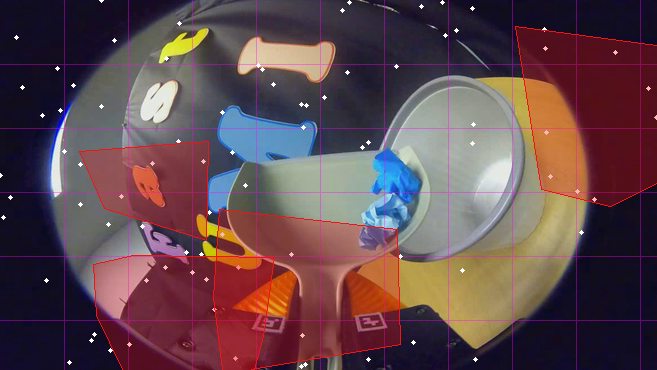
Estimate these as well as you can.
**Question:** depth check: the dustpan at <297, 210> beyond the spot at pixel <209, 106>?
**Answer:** Nope.

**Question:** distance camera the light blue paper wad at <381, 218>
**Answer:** About 14.3 centimetres.

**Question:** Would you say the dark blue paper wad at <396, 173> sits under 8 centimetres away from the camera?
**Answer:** Nope.

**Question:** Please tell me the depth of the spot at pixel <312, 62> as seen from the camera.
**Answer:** About 43.4 centimetres.

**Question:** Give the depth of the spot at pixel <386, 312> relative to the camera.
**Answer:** About 6.3 centimetres.

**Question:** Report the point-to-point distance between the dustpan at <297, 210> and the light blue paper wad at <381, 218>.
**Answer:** About 8.1 centimetres.

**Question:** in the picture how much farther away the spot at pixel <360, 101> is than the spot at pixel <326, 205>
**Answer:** About 32.5 centimetres.

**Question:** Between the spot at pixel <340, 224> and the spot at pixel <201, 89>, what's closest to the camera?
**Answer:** The spot at pixel <340, 224>.

